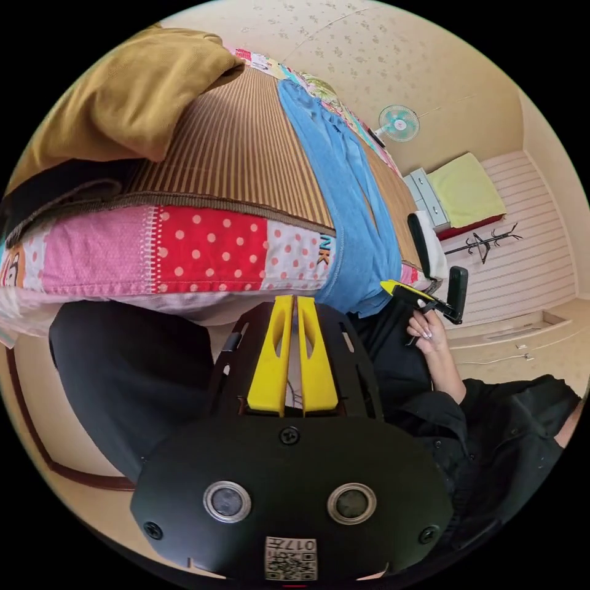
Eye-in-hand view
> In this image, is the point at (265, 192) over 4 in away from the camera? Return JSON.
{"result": true}
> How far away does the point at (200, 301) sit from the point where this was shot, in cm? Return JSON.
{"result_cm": 20}
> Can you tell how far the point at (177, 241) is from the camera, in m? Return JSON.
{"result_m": 0.15}
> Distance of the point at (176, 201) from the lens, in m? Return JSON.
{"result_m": 0.14}
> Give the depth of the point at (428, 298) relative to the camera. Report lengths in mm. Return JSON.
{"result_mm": 310}
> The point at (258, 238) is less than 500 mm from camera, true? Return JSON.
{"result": true}
